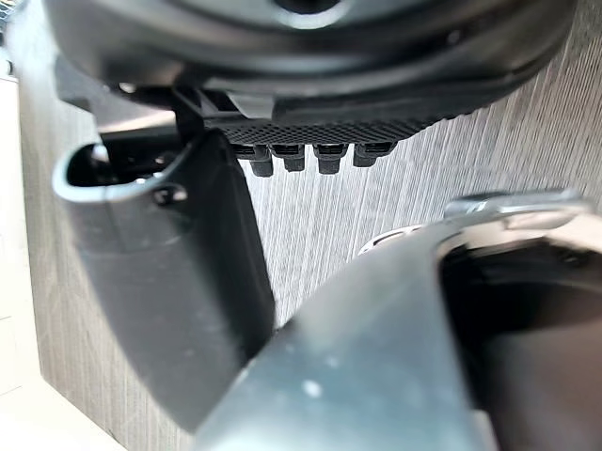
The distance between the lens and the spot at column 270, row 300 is 7.5 cm.
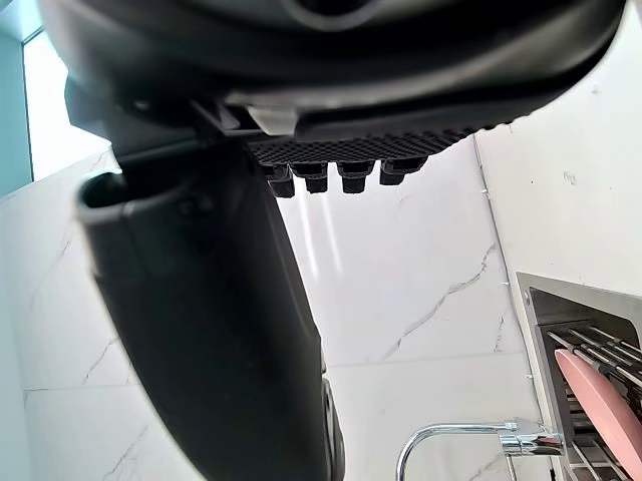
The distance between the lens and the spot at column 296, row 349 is 6.6 cm.
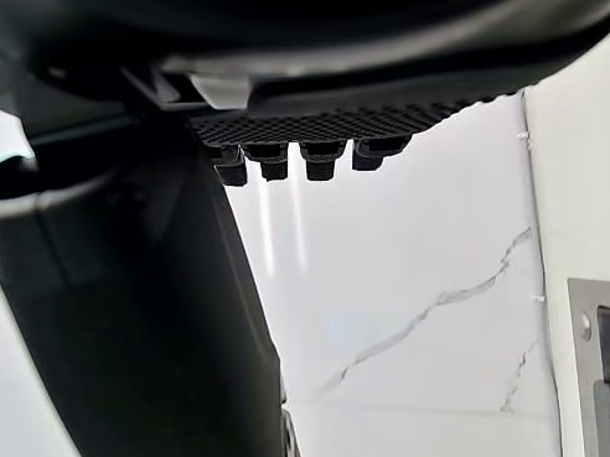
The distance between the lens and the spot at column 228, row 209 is 6.5 cm.
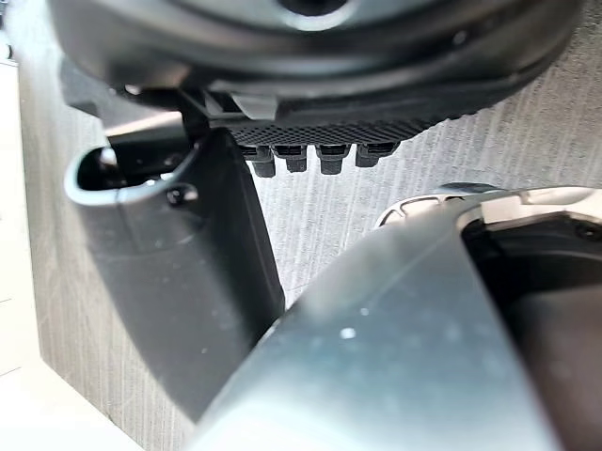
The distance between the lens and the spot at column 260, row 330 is 6.7 cm.
